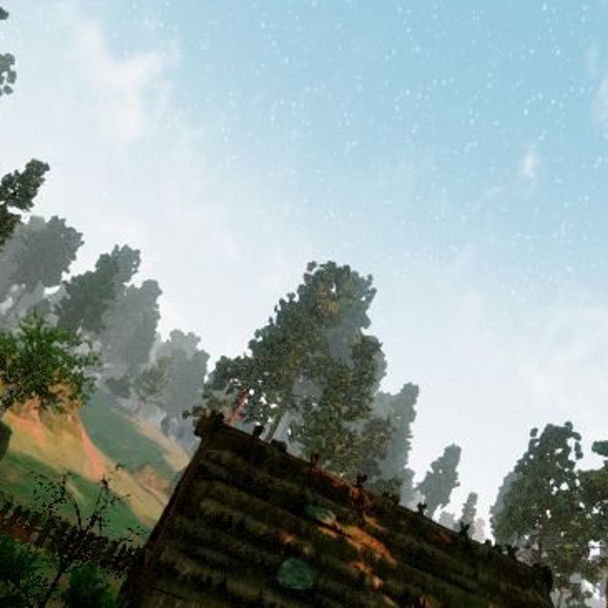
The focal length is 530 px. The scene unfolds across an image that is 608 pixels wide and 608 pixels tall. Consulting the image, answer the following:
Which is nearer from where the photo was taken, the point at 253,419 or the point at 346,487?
the point at 346,487

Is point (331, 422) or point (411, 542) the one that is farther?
point (331, 422)

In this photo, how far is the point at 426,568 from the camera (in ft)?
47.2

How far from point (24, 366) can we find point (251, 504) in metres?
28.8

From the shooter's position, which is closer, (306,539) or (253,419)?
(306,539)

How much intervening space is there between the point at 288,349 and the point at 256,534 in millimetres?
55810

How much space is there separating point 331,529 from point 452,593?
12.6 ft

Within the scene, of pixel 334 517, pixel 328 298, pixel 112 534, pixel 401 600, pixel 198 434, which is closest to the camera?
pixel 401 600

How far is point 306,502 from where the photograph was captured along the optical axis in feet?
47.7

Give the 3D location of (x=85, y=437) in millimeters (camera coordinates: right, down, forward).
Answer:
(-24522, 15659, 60901)

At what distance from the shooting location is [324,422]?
67.9 metres

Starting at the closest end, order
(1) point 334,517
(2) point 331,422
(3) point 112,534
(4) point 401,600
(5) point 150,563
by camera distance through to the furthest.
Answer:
(5) point 150,563 < (4) point 401,600 < (1) point 334,517 < (3) point 112,534 < (2) point 331,422

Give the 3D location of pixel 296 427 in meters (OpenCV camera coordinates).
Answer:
(-0.74, 17.07, 70.14)

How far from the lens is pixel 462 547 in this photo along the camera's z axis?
16.1 meters

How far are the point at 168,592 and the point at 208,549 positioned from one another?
1337 mm

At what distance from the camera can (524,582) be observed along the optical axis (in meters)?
15.8

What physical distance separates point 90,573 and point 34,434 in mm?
49233

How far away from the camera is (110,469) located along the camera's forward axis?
6071cm

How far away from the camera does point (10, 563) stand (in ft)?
23.4

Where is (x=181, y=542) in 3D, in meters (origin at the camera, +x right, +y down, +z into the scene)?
(-2.69, 5.41, 11.61)

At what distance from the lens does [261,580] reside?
11.6 m

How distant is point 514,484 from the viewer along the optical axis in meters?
61.7

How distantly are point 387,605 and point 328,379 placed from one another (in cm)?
5886
